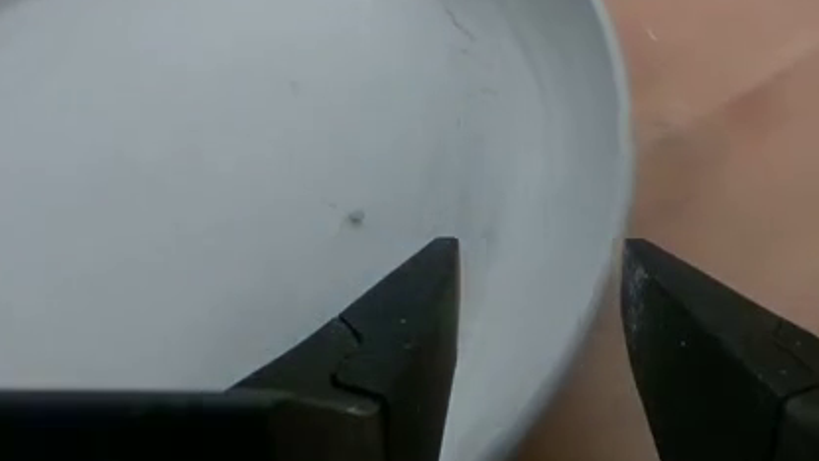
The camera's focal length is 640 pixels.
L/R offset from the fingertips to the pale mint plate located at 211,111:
left by 8.0 cm
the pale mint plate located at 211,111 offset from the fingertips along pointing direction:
5.6 cm
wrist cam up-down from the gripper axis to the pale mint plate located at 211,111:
up by 1.2 cm
